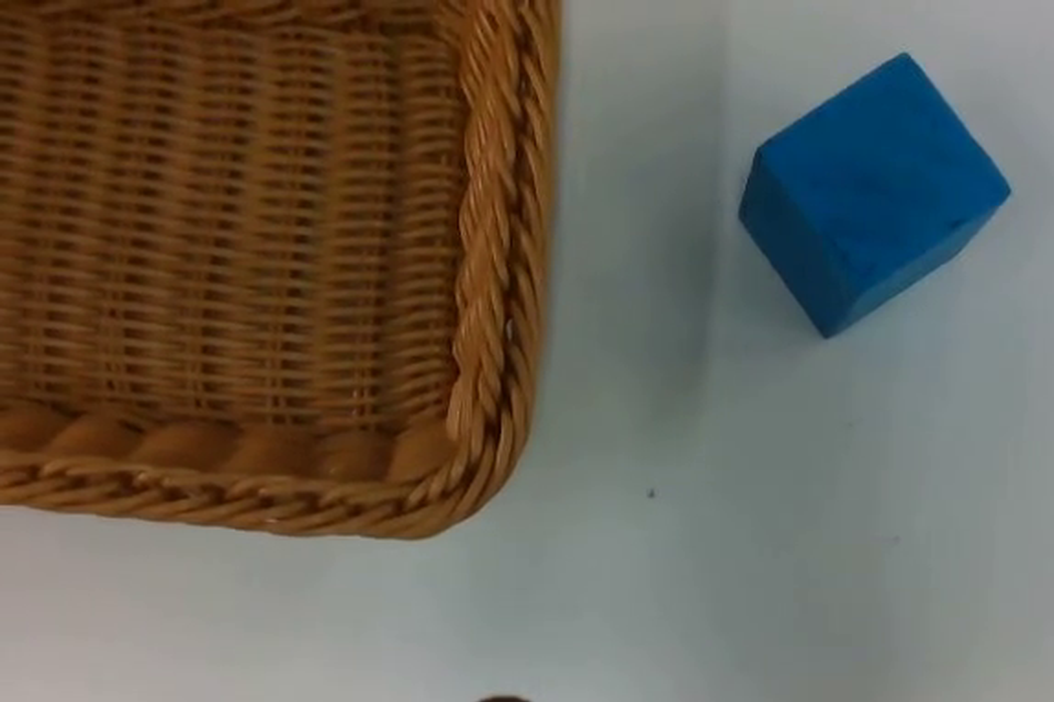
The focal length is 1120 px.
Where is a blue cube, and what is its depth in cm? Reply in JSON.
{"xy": [876, 193], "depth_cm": 30.3}
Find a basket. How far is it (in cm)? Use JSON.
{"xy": [493, 276], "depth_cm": 29.0}
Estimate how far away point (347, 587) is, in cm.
34.1
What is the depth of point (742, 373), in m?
0.347
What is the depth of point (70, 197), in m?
0.354
